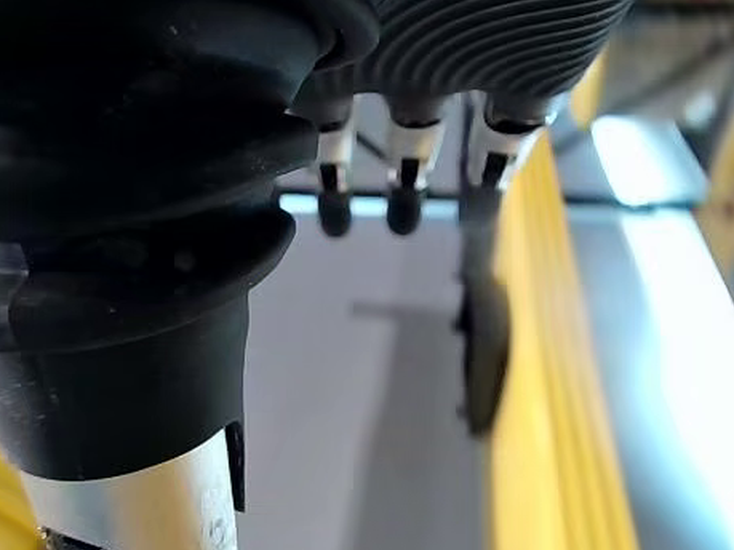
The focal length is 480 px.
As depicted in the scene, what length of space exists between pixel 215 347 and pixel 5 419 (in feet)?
0.09

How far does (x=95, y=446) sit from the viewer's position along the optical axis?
0.06 metres

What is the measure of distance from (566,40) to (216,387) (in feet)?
0.27

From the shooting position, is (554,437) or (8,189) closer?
(8,189)

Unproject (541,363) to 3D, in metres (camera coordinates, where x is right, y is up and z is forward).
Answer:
(0.158, -0.081, 0.447)

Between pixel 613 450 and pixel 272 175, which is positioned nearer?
pixel 272 175

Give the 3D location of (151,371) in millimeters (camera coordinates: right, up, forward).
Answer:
(-28, -13, 63)

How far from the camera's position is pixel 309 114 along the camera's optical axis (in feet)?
0.36

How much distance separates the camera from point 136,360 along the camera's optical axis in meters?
0.06

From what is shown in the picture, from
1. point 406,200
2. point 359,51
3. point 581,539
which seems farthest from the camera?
point 581,539

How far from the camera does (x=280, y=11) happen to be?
5.4 centimetres

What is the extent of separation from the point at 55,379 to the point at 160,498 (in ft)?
0.08

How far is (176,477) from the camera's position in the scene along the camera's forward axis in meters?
0.07

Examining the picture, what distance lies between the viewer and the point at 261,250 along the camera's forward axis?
6.7 cm

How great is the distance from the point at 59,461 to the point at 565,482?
0.39 meters

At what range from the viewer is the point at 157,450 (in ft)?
0.22

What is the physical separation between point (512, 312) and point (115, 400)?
555 millimetres

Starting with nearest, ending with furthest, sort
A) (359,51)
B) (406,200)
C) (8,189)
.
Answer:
(8,189) → (359,51) → (406,200)

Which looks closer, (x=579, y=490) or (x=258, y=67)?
(x=258, y=67)

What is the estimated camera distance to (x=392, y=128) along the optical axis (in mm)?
128

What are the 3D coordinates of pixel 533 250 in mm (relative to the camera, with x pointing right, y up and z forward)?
(185, 27, 548)

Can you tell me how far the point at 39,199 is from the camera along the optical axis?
4.7 cm
